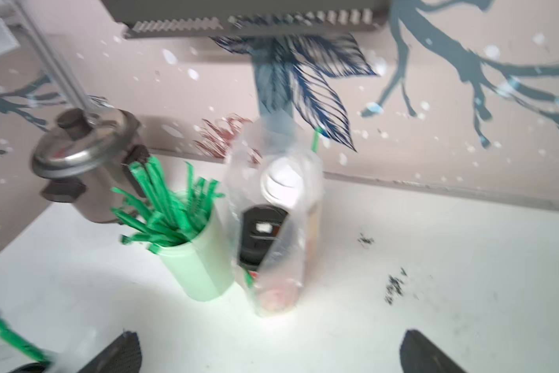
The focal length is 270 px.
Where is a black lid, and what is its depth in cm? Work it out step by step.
Pixel: (263, 218)
Endpoints: (241, 266), (269, 205)
Apparent size = √((269 - 241)² + (266 - 205)²) = 67 px
Actual size ≈ 8.1 cm
Depth = focal length × actual size / apparent size = 270 × 8.1 / 67 = 32.6 cm
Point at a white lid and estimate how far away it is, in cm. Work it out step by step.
Pixel: (281, 182)
Endpoints: (270, 202), (292, 167)
Apparent size = √((292 - 270)² + (202 - 167)²) = 41 px
Actual size ≈ 5.8 cm
Depth = focal length × actual size / apparent size = 270 × 5.8 / 41 = 38.2 cm
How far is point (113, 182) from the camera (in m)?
0.53
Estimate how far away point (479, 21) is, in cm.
38.9
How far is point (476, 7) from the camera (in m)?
0.38
